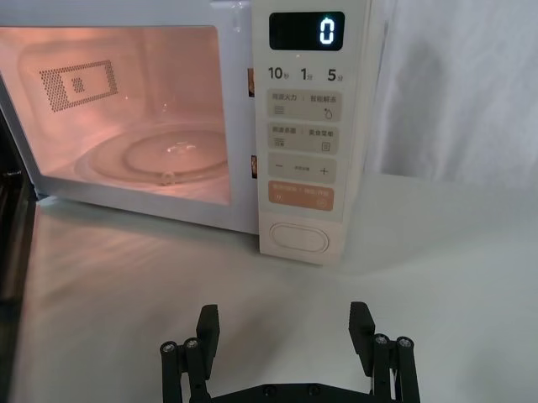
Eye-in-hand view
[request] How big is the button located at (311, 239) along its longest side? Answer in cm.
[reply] 5.7 cm.
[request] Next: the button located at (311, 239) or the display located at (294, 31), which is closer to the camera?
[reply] The display.
